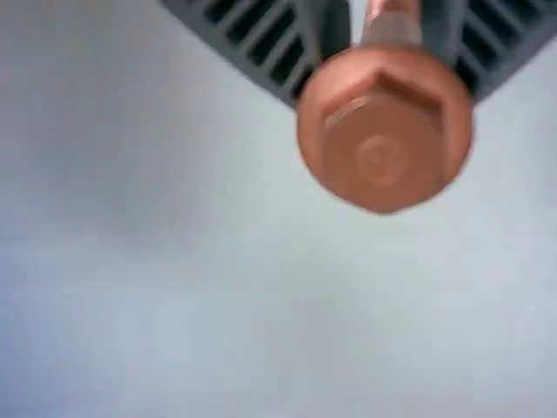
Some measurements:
The camera depth at the white sheet at pixel x=175, y=288 is 26.3cm.
In camera coordinates, the spot at x=81, y=227 has a depth of 26.4cm.
The camera sees the spot at x=91, y=247 at a depth of 26.2cm.
The real-world distance between the white sheet at pixel x=175, y=288 and the spot at x=91, y=247 is approximately 6.1cm.
The spot at x=207, y=190 lies at a distance from the spot at x=381, y=272 of about 13.6cm.
The vector from the spot at x=373, y=273 to the spot at x=316, y=367 has a length of 7.4cm.
